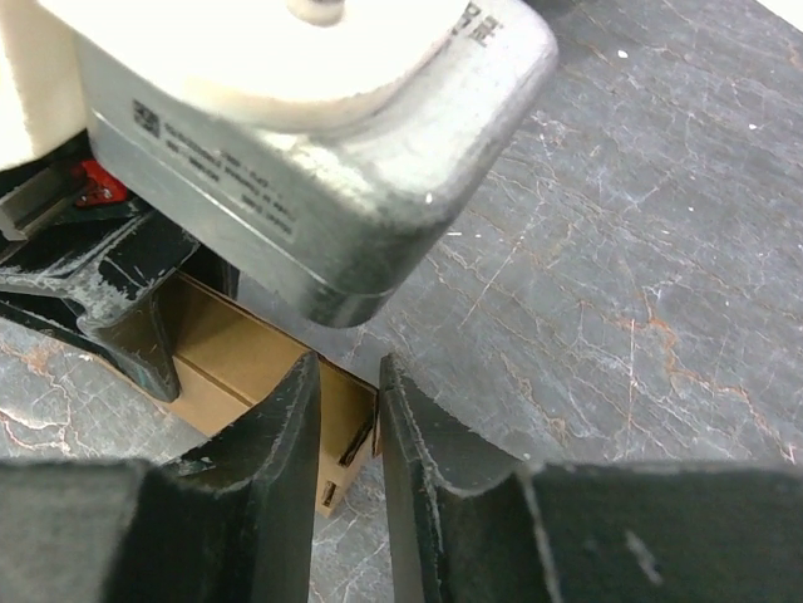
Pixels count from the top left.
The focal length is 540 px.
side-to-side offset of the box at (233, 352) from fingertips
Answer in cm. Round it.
left 4
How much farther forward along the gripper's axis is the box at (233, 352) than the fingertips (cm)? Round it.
1
